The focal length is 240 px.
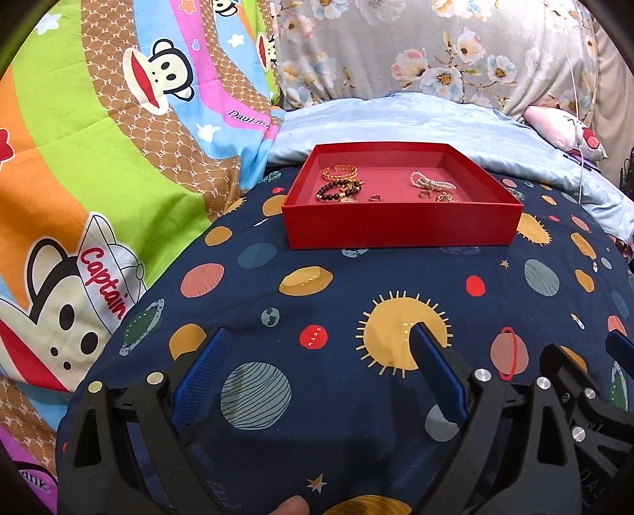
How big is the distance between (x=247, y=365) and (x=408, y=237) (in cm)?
17.3

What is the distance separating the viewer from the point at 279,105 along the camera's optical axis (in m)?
0.937

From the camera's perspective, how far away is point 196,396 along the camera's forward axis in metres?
0.068

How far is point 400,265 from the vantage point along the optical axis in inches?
8.11

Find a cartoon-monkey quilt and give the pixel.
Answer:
(99,166)

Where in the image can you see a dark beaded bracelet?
(337, 189)

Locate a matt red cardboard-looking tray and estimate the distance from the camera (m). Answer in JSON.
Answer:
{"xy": [400, 227], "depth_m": 0.208}

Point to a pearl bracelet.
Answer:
(430, 182)

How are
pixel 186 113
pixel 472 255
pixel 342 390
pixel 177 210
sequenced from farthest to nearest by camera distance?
pixel 186 113
pixel 177 210
pixel 472 255
pixel 342 390

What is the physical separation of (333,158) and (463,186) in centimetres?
22.3

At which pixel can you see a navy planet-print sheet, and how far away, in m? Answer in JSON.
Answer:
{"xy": [396, 277], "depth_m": 0.196}

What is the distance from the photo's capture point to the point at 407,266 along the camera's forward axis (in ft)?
0.666

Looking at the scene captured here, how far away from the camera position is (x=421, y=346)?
94mm

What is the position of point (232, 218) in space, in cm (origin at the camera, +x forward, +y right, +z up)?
(31.8, -11.6, 5.4)

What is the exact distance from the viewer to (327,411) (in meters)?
0.121

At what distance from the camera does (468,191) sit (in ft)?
0.966

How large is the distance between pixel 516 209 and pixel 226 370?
0.285 meters

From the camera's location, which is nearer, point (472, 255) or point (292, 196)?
point (472, 255)

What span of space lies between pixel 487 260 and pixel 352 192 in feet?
0.612

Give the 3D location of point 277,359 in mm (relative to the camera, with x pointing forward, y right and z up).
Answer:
(151, -27, -68)

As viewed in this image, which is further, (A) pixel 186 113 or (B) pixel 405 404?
(A) pixel 186 113

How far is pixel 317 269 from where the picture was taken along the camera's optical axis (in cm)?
21.7
